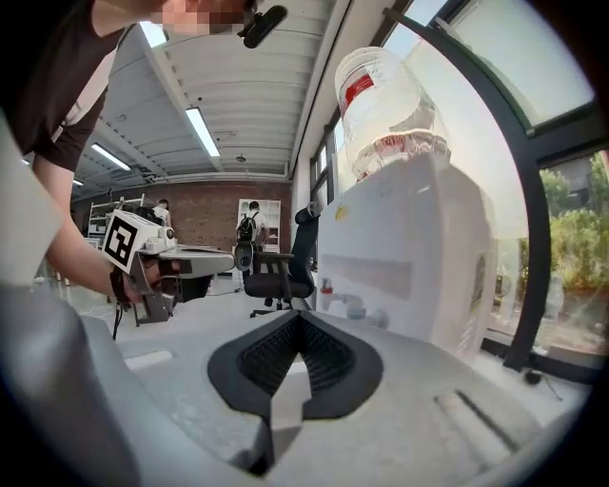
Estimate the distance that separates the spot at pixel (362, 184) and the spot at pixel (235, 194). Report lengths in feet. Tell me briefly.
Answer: Best guess: 13.0 feet.
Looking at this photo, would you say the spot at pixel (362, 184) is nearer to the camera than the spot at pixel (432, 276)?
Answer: No
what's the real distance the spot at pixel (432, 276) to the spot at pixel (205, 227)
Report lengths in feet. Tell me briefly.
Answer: I get 13.8 feet.
